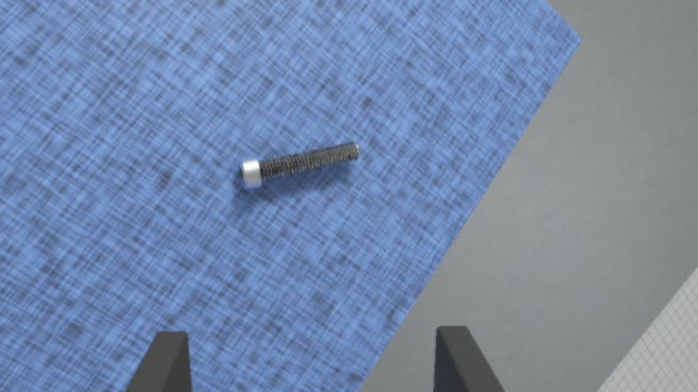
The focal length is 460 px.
(1) How far off is the bolt near (294, 162) from the hand's fingertips in cm? Digits only.
Solution: 14.3
(2) does the gripper need to shift right to line up with the spot at pixel (240, 231)
Solution: nope
(3) To aim the TCP right at the spot at pixel (382, 388), is that up or down in the image?
Solution: down
(4) Is the spot at pixel (382, 388) found on the right side of the jaws from the camera's view?
Solution: yep
(5) So how far away from us is the spot at pixel (382, 388) in this picture in cm? Digits only.
Solution: 29.8
(6) Measured only along the gripper's pointing direction, how far away from the fingertips is the spot at pixel (240, 231) in cm? Digits only.
Solution: 13.6
